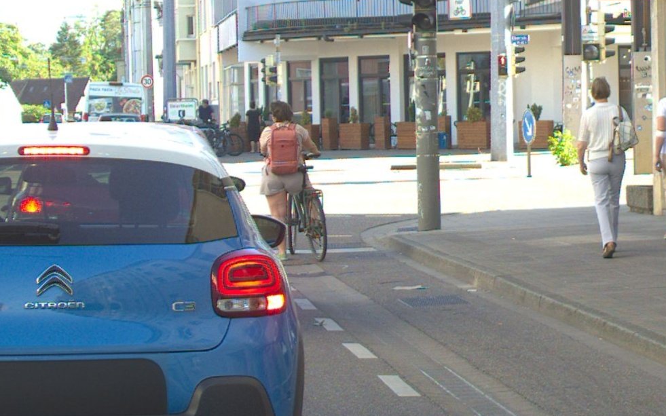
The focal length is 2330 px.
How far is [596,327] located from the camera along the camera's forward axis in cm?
1601

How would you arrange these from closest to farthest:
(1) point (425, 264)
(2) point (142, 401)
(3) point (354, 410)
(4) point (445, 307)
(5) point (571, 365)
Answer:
(2) point (142, 401) → (3) point (354, 410) → (5) point (571, 365) → (4) point (445, 307) → (1) point (425, 264)

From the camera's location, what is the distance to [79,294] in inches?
293

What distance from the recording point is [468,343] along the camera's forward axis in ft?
50.6

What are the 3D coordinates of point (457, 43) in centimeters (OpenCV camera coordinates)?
(394, -519, 7385)

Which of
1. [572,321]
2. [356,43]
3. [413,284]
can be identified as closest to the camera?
[572,321]

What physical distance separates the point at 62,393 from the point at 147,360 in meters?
0.29

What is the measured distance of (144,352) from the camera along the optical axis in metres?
7.48

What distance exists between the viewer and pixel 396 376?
13.6 metres

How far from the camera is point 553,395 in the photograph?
1258 cm

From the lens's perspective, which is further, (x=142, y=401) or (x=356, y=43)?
(x=356, y=43)

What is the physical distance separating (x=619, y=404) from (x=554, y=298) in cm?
552

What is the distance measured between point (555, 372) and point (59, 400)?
6.44 metres

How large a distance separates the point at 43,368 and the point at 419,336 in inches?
351

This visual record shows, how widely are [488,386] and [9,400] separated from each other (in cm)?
607

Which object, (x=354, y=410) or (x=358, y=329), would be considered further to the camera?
(x=358, y=329)

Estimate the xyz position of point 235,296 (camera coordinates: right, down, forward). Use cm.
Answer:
(-32, 29, 773)

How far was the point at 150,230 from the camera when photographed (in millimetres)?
7633

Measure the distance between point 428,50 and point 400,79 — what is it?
1768mm

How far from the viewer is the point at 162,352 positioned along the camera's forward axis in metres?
7.49

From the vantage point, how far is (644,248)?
71.4 ft

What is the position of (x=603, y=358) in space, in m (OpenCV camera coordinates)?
(1.67, 0.92, 14.31)
